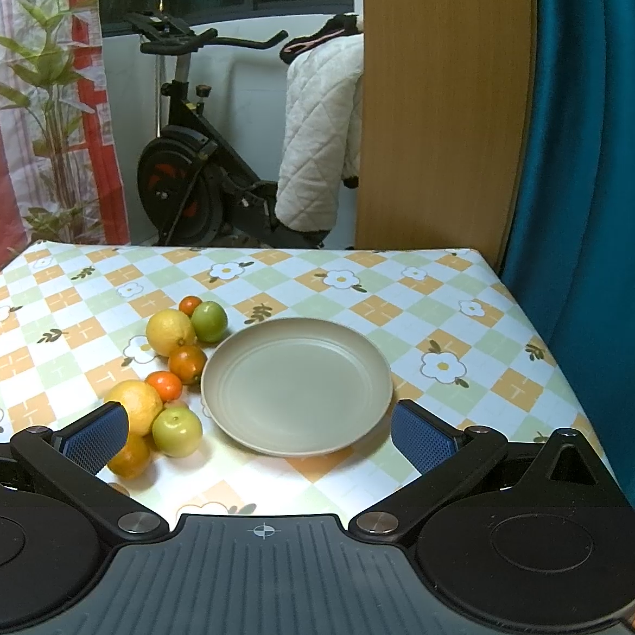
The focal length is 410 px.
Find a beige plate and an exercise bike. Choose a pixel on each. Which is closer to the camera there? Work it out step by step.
Beige plate: pixel (297, 386), depth ≈ 42.8 cm
Exercise bike: pixel (191, 174), depth ≈ 138.3 cm
Compare the depths: 42.8 < 138.3
Closer: beige plate
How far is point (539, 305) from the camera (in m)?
0.579
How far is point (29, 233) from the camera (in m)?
1.076
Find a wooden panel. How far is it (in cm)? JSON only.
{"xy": [441, 93], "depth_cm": 57.5}
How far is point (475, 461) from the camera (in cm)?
7.2
